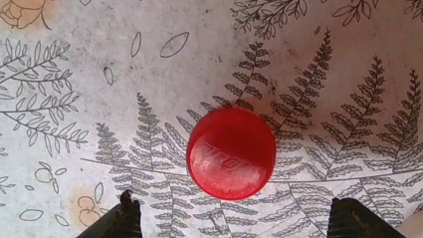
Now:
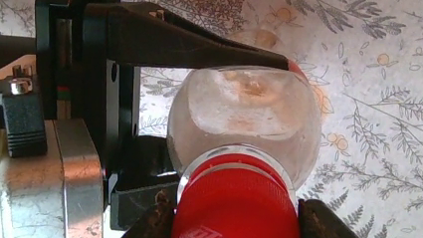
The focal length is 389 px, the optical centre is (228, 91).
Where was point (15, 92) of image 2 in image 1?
out of view
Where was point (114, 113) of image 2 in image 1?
out of view
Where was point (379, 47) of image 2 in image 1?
out of view
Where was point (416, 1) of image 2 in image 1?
out of view
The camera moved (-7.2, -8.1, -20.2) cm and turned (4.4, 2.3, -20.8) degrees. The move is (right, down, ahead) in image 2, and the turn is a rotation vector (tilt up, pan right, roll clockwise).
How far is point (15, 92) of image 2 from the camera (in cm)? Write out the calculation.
Same point in image 1: out of view, so can't triangulate
Depth by eye ≈ 9.2 cm
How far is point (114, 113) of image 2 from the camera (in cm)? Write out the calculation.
Same point in image 1: out of view, so can't triangulate
Depth by eye ≈ 16.3 cm
